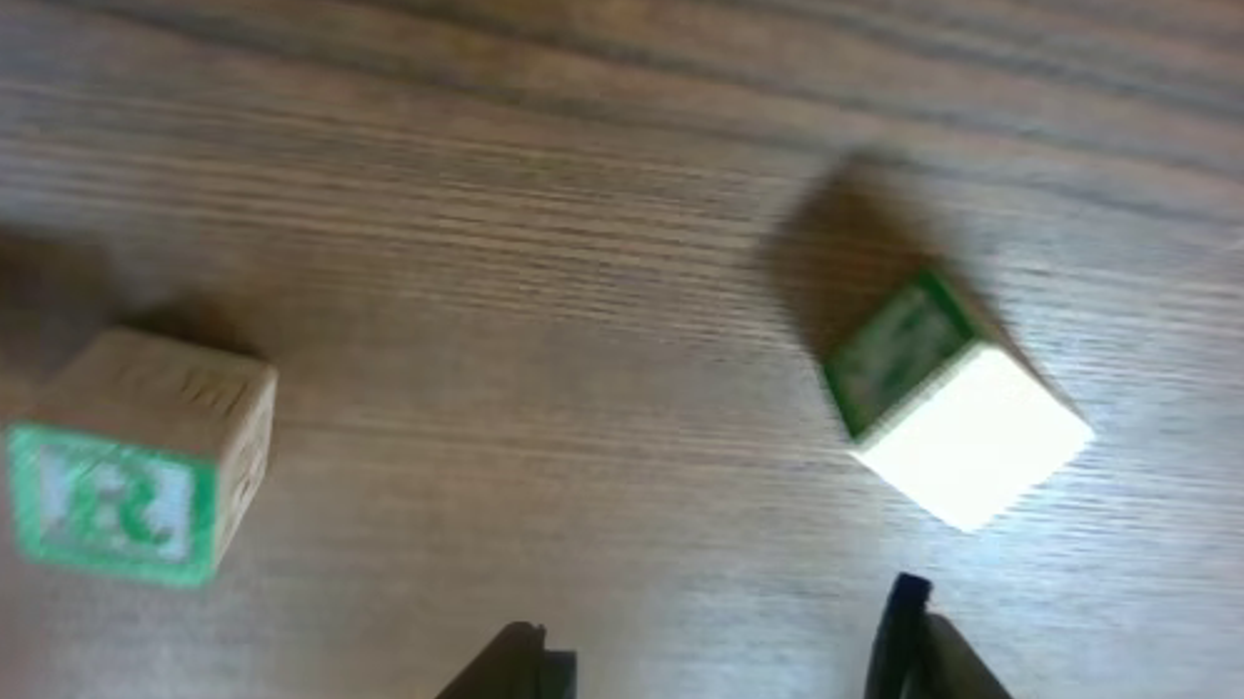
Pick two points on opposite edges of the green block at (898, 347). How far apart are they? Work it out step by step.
True span ~ 2.9 cm
Opposite edges: (834, 400), (956, 301)
Apparent span = sqrt((956 - 834)**2 + (400 - 301)**2) = 157 px
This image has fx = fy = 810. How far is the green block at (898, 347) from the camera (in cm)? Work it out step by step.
Depth = focal length * true span / apparent span = 810 * 2.9 / 157 = 15.0 cm
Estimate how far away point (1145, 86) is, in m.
0.14
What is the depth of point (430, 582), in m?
0.19
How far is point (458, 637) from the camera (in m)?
0.20
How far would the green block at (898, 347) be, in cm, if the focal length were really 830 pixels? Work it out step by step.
Depth = focal length * true span / apparent span = 830 * 2.9 / 157 = 15.3 cm
